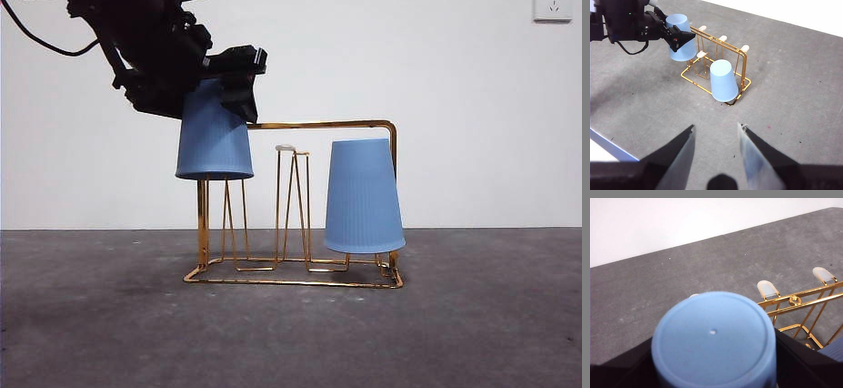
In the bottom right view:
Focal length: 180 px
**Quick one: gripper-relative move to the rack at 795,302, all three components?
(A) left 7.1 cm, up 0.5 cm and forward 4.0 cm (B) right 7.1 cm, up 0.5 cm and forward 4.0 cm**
(B) right 7.1 cm, up 0.5 cm and forward 4.0 cm

